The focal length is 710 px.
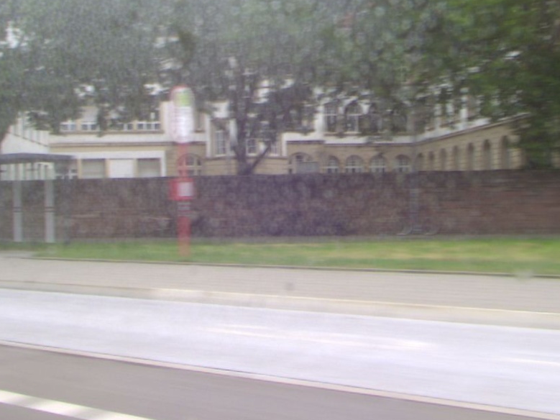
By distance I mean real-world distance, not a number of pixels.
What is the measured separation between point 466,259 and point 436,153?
46.9 meters

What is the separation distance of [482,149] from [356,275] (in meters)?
40.0

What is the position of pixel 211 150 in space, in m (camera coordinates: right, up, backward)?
(-5.50, 4.59, -56.94)

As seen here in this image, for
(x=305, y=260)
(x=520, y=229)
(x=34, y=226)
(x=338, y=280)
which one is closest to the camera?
(x=338, y=280)

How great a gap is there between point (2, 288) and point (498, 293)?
29.4 feet

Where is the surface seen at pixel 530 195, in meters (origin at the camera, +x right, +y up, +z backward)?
(9.28, 0.53, -26.36)

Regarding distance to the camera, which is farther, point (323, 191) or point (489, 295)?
point (323, 191)

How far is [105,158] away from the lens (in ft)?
190

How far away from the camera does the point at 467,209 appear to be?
26.5 metres

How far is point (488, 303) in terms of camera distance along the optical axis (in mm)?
9129

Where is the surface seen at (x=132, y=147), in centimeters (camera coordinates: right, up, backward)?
(-1223, 495, -5826)

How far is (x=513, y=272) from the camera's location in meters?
11.5

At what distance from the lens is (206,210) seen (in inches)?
1075

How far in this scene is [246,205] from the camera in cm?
2711

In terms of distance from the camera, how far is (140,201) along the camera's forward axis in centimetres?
2767

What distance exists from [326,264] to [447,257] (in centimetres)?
259

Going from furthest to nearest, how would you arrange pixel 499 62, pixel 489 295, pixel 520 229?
pixel 520 229 > pixel 499 62 > pixel 489 295

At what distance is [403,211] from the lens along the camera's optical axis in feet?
87.0

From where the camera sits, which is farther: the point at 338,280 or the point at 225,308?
the point at 338,280

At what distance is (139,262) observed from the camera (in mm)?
15278

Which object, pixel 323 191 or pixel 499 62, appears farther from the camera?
pixel 323 191

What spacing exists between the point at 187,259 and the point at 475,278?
6.12 meters

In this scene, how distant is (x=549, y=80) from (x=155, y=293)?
18500 millimetres
